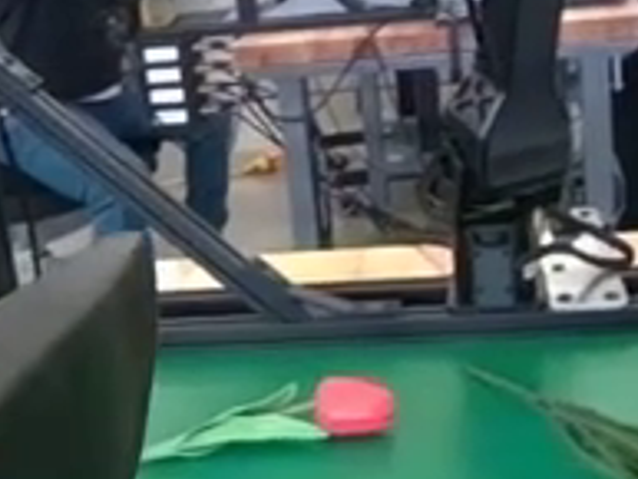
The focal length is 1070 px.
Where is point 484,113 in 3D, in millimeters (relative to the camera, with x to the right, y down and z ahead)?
(105, -81, 677)

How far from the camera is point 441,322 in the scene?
0.743 m

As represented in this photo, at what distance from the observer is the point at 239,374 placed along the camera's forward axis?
0.730 meters

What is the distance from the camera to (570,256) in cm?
76.7

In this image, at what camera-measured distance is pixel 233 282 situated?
2.527 feet

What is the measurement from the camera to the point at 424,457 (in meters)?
0.608

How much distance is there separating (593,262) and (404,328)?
141mm

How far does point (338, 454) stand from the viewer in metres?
0.623

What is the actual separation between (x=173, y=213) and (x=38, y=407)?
27.23 inches

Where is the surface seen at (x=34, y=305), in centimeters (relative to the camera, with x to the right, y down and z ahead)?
(-2.2, 0.5, 8.6)

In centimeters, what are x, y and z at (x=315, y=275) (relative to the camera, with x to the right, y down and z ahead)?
(-0.2, 2.7, 85.8)

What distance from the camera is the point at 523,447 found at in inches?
23.88

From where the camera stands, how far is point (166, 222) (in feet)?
2.504

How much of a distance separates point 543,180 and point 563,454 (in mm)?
188

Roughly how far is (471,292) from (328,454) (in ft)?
0.613

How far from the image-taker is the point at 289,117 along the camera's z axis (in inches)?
85.27
